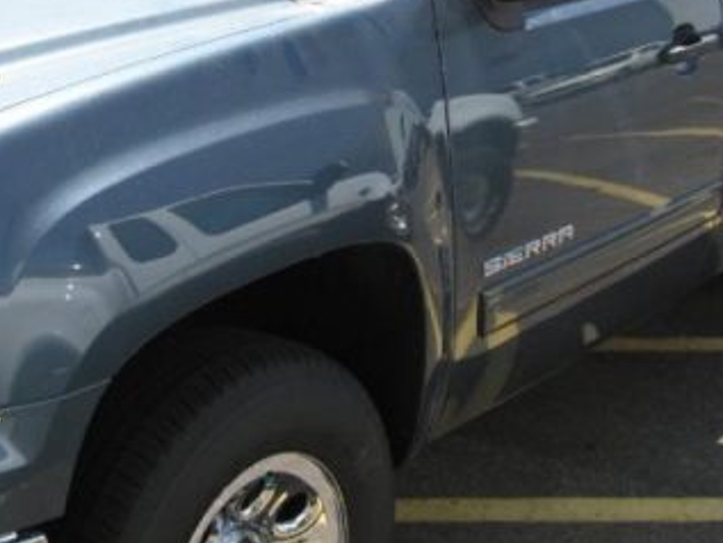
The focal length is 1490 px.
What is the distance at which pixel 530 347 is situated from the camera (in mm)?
3317

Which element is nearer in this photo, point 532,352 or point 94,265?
point 94,265

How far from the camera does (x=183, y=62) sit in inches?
94.8

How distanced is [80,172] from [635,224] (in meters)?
1.75

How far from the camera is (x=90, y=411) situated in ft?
7.18

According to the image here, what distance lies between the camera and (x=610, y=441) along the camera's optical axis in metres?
4.38

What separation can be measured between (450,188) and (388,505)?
617mm

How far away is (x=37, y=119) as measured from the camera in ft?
7.10

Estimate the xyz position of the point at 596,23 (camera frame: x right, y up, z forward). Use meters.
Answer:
(0.51, 0.54, 3.28)

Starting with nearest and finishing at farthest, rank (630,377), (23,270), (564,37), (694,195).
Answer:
(23,270), (564,37), (694,195), (630,377)

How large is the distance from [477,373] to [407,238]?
1.67 feet

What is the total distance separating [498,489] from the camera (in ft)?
13.3

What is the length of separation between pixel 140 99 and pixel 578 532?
1.97 m

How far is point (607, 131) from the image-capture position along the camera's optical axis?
333 cm

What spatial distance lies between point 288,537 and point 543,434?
1.87 metres

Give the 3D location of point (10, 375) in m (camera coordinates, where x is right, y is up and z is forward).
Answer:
(-0.49, -0.15, 2.08)

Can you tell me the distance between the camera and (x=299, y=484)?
2663mm

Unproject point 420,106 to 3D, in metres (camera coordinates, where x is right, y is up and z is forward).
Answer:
(0.11, 0.31, 2.77)

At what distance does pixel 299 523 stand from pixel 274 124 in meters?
0.73

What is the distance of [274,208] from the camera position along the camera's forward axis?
2442 mm

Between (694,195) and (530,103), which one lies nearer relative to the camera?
(530,103)

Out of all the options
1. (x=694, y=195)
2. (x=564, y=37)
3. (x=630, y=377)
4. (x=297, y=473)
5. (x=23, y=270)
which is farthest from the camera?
(x=630, y=377)

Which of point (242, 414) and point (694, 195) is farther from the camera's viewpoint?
point (694, 195)
